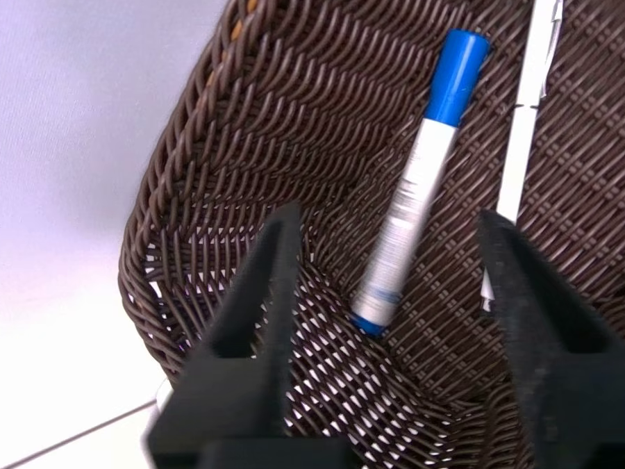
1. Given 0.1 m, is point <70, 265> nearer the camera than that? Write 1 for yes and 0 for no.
0
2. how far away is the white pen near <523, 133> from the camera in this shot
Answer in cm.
18.0 cm
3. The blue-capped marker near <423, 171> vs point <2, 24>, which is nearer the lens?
Point <2, 24>
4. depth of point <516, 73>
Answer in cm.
18.9 cm
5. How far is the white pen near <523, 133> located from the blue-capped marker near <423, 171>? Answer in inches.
1.8 in
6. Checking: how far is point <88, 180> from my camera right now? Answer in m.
0.186 m
